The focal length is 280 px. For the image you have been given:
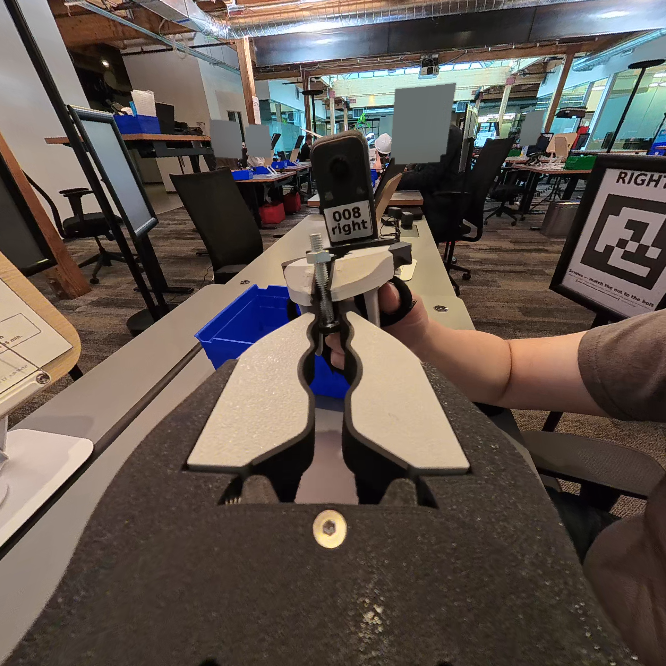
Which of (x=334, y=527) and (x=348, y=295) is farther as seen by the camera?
(x=348, y=295)

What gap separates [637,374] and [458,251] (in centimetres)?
328.5

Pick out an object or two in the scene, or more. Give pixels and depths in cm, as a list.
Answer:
- silver nut (319, 257): 11.7 cm
- bolt (323, 288): 12.4 cm

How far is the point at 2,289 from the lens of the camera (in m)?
0.313

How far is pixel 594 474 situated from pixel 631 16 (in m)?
6.863

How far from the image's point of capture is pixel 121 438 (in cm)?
41.0

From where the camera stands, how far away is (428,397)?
0.082 m

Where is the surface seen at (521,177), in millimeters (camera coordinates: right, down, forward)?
(2967, -2448, 4406)

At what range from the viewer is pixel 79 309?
2323 millimetres

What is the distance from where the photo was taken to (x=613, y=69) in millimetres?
4984

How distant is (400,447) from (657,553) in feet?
1.376

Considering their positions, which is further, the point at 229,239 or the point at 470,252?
the point at 470,252

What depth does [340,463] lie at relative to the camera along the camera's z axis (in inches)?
14.52

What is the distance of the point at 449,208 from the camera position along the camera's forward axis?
1.948m

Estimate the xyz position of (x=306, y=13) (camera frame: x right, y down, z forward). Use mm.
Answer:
(-399, -4881, 4262)

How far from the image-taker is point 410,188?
1.986 m

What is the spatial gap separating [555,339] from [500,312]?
1961 mm

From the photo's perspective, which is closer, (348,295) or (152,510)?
(152,510)
